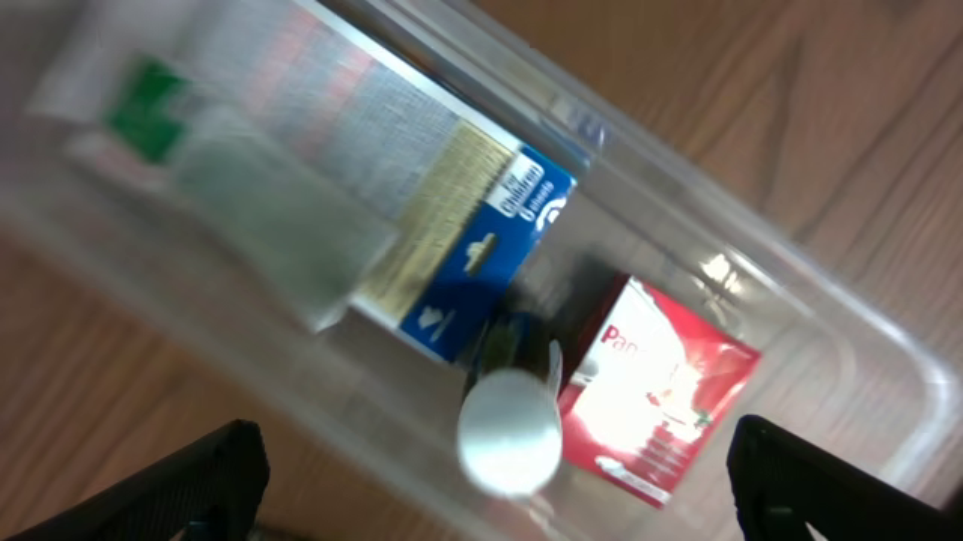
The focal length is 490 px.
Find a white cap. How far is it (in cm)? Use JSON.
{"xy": [509, 421], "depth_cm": 13.5}
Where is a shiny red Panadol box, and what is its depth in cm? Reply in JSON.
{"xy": [656, 383], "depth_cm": 21.4}
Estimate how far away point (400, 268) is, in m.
0.213
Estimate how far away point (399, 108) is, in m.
0.206
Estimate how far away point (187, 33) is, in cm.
20.0
